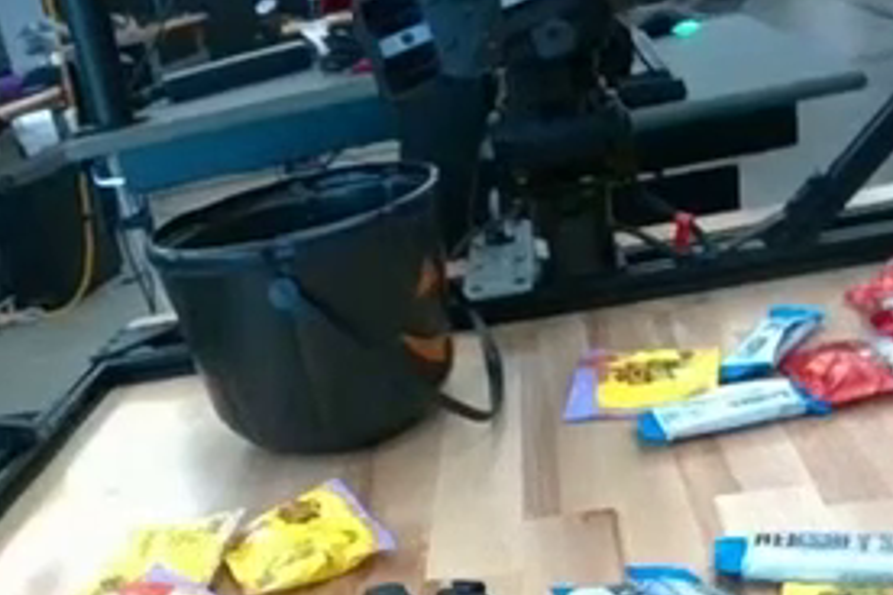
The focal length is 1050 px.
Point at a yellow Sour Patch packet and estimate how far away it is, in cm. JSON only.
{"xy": [315, 535], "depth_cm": 50.5}
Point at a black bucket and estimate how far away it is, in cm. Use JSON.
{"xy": [302, 273], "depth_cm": 54.2}
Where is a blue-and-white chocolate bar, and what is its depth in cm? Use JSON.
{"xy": [833, 557], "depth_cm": 40.3}
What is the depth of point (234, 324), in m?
0.569
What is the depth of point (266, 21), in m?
5.488
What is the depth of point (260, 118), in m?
1.066
